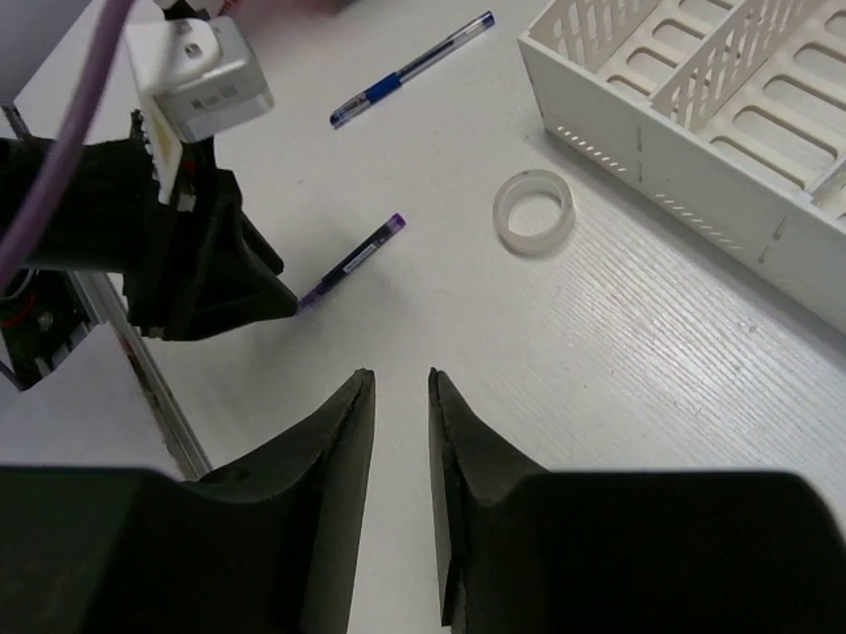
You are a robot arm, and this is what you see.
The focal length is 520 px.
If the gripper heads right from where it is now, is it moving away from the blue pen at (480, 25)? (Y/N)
N.

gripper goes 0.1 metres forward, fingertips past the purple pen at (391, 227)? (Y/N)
N.

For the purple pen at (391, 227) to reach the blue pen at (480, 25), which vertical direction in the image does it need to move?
Up.

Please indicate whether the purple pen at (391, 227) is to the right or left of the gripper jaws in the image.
Left.

